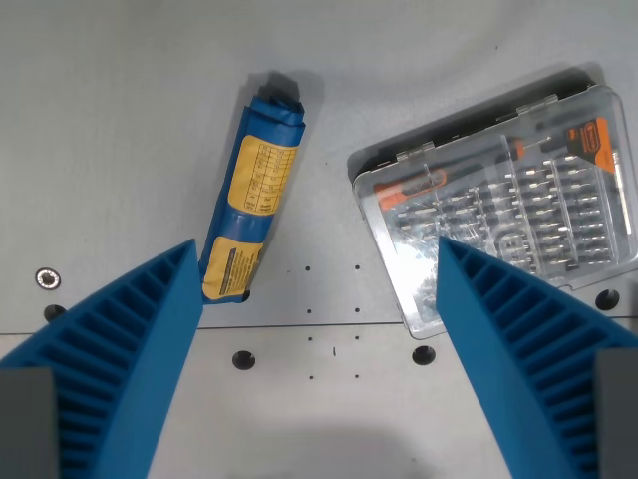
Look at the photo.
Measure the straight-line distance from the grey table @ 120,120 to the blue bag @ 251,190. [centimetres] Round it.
Straight line: 10 centimetres.
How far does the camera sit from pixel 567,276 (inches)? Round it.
Its depth is about 17 inches.
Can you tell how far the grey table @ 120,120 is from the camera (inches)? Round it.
The depth is 15 inches.
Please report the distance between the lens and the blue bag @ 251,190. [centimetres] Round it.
It's roughly 38 centimetres from the lens.
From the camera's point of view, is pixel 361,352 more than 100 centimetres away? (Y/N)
N.
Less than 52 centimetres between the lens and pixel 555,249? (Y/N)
Y.
